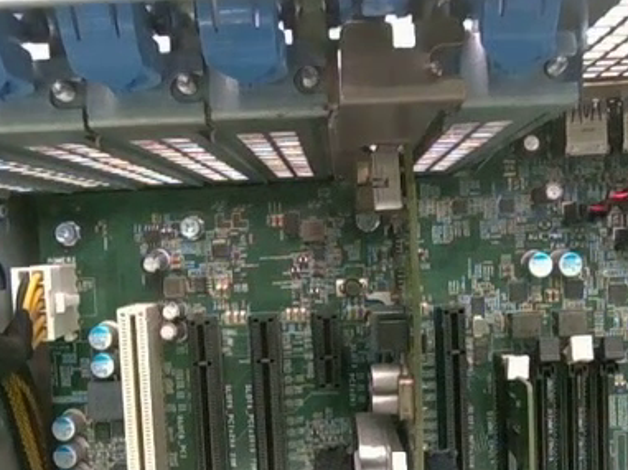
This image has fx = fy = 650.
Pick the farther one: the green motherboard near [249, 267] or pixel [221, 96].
The more distant is the green motherboard near [249, 267].
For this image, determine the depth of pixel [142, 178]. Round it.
I'd say 19cm.
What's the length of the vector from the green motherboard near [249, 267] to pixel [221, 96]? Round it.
About 11cm.
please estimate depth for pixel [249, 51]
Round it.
Roughly 10cm.
